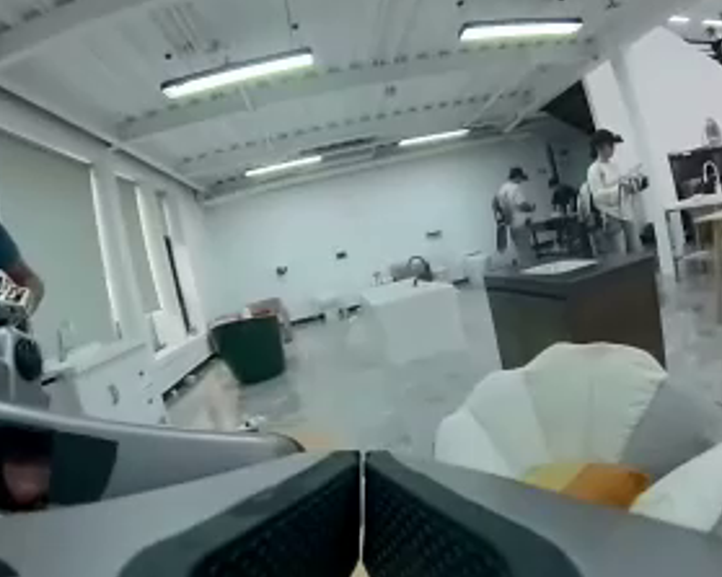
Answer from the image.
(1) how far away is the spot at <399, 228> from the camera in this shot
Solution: around 194.1 inches
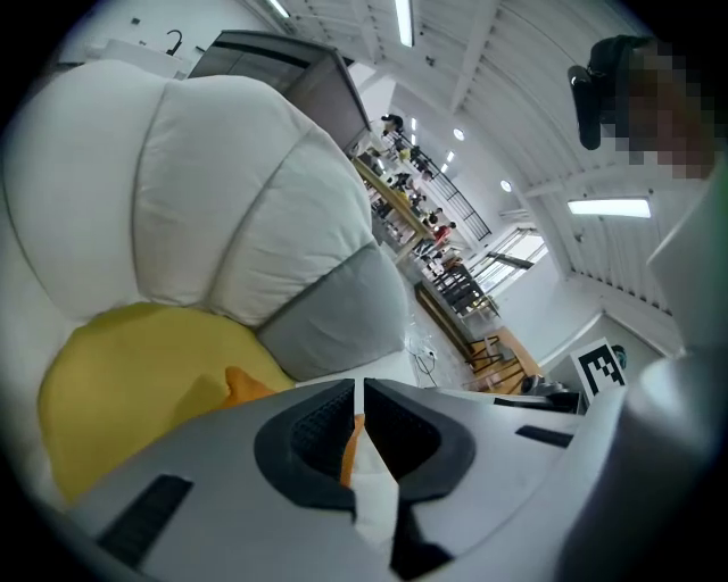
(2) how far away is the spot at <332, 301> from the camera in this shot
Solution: around 12.1 inches
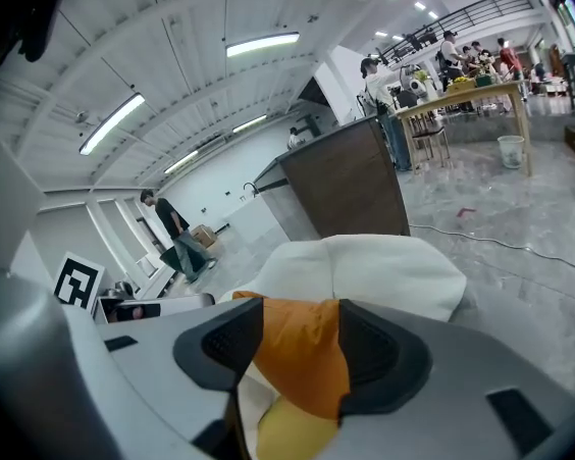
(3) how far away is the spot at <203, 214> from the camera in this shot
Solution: around 181.1 inches
